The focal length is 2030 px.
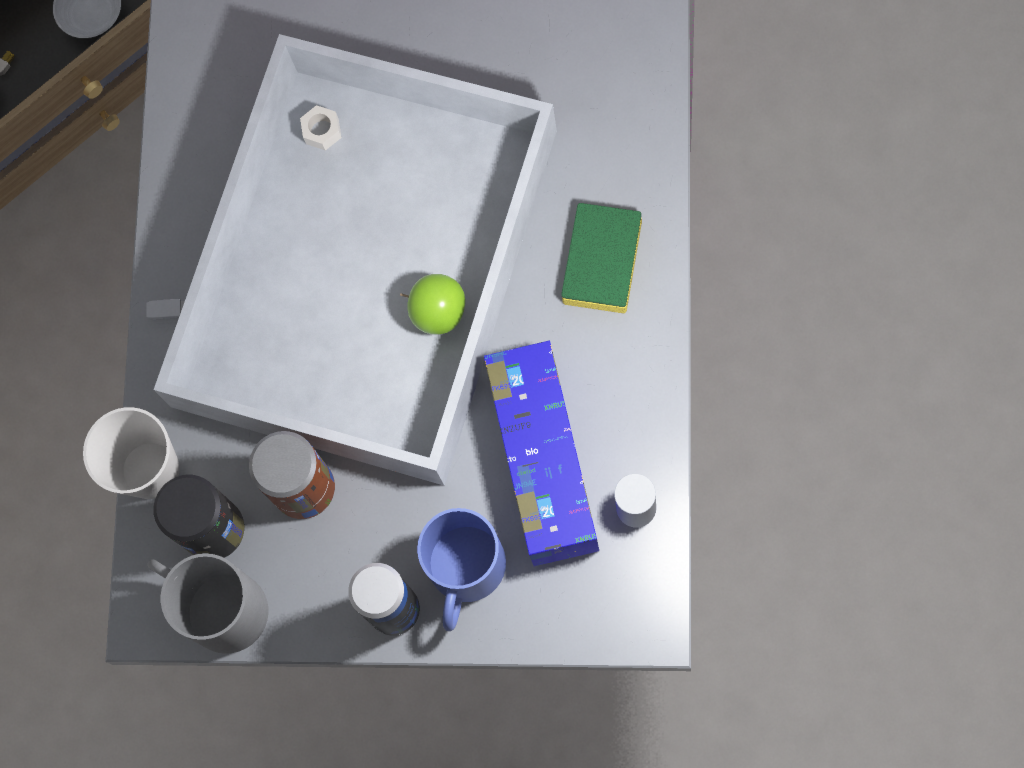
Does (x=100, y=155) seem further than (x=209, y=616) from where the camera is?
Yes

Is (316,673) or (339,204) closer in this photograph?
(339,204)

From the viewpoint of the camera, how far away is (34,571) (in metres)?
3.06

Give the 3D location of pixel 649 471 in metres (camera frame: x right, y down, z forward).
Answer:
(0.140, 0.089, 2.060)

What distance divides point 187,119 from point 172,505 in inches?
18.33

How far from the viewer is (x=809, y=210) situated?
122.27 inches

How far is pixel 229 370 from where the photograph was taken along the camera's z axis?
2118 millimetres

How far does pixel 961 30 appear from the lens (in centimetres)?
315.9

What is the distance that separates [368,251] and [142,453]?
0.32 m

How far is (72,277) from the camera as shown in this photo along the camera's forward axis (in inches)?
124.82

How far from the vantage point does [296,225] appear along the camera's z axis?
2152 millimetres

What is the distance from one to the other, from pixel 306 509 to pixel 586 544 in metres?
0.28

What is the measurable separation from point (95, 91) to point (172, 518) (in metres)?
1.03

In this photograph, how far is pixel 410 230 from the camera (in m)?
2.14

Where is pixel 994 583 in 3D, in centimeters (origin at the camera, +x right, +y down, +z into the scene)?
(70.0, 28.9, 294.4)

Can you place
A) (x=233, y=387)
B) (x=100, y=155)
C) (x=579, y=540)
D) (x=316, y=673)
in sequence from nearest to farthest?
1. (x=579, y=540)
2. (x=233, y=387)
3. (x=316, y=673)
4. (x=100, y=155)

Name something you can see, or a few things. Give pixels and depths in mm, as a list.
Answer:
- sponge [601,258]: 2089 mm
- cup [130,453]: 2103 mm

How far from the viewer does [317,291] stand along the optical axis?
213.2 centimetres
